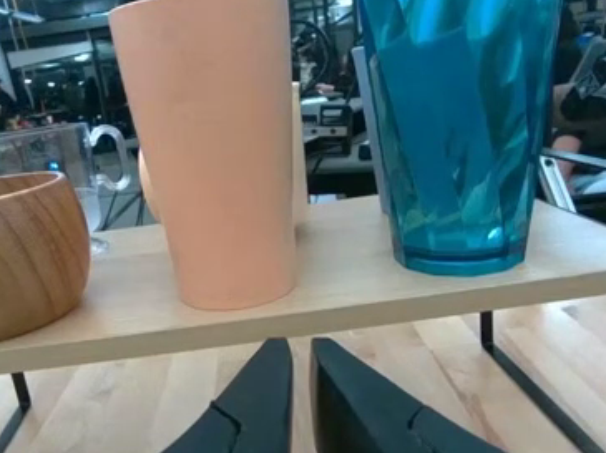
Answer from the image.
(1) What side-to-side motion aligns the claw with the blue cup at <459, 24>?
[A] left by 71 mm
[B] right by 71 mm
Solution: B
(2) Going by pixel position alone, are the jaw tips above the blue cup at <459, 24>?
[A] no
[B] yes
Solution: A
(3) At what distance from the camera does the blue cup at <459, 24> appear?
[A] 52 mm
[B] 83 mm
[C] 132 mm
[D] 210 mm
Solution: D
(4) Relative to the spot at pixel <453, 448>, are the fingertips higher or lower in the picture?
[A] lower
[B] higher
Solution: B
